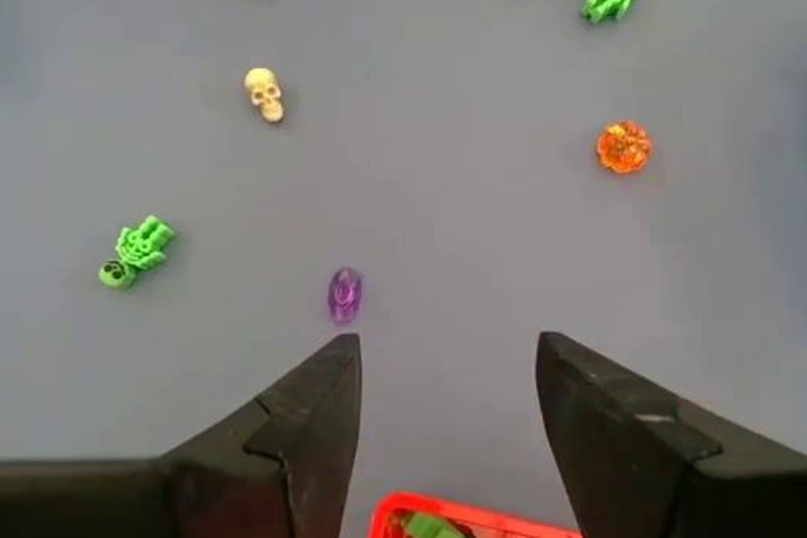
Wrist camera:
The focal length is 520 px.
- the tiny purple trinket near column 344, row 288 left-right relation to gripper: left
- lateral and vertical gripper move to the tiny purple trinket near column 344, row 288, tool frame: left by 4 centimeters, then down by 3 centimeters
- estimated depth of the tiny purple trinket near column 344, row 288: 23 centimeters
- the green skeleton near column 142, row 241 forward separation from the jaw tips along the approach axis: 12 centimeters
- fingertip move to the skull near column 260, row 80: left by 8 centimeters, then up by 6 centimeters, then forward by 16 centimeters
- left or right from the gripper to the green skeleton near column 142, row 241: left
